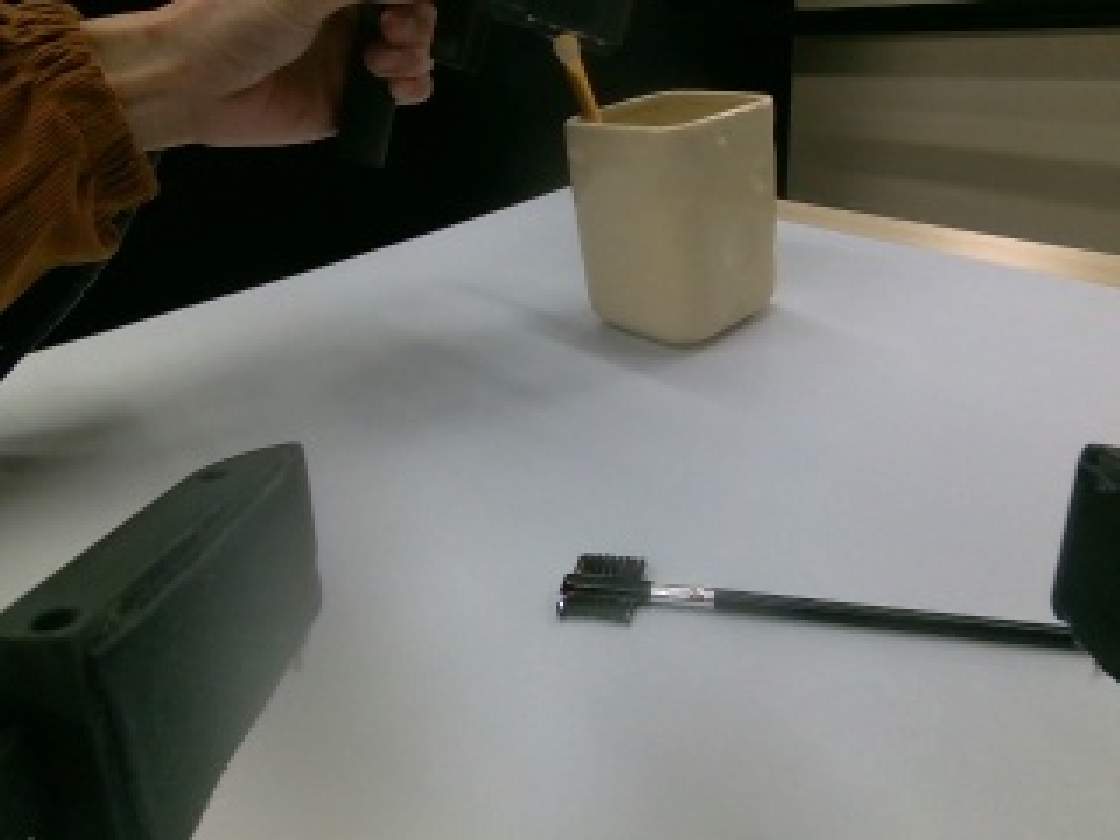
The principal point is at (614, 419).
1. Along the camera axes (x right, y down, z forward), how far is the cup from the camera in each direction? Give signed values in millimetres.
(26, -115, 333)
